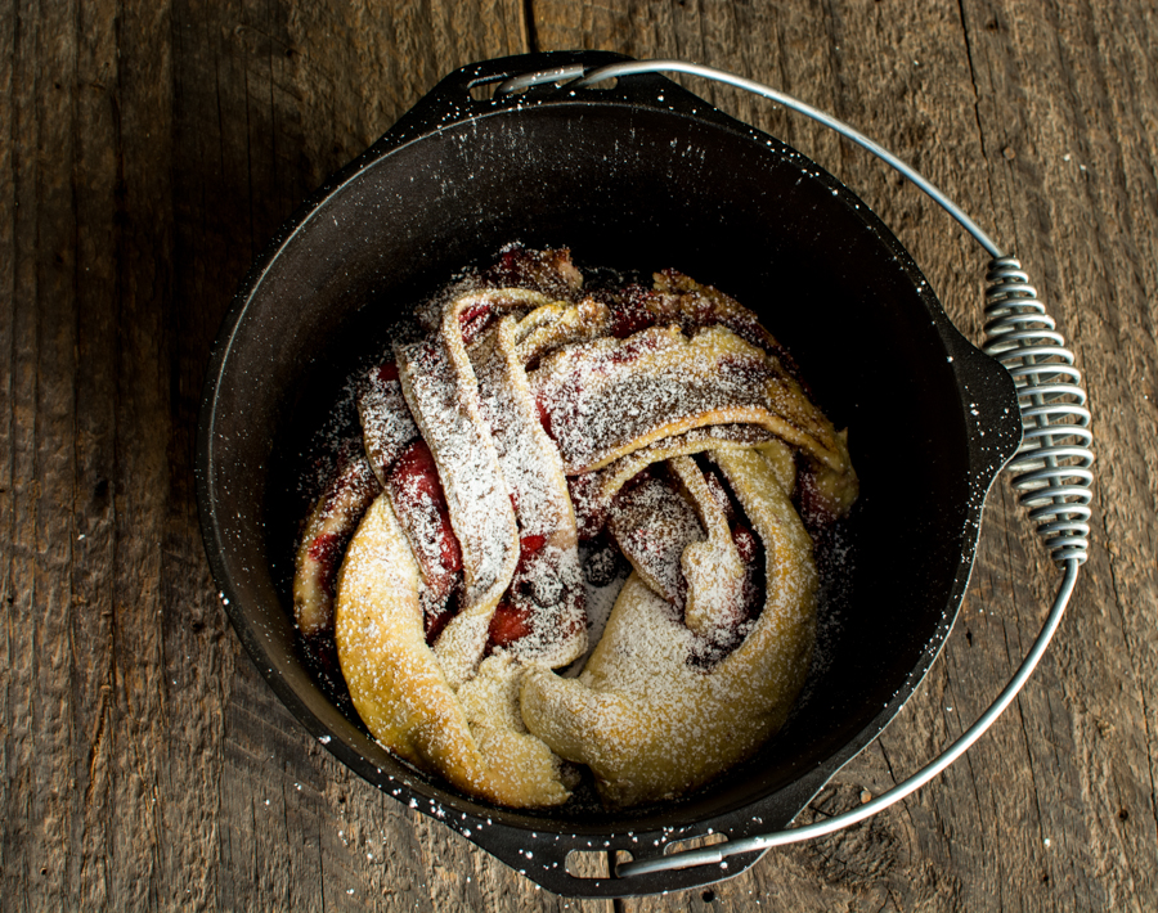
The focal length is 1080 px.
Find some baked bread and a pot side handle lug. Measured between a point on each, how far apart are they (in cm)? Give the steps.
Baked bread: pixel (519, 513), depth ≈ 40.8 cm
Pot side handle lug: pixel (565, 884), depth ≈ 34.4 cm
Difference in the image plane ≈ 11.6 cm
Depth difference = 40.8 − 34.4 = 6.4 cm
Distance = √(difference in the image plane² + depth difference²) = √(11.6² + 6.4²) = 13.2 cm
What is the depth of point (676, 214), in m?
0.443
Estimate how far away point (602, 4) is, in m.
0.504
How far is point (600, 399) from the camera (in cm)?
41.5
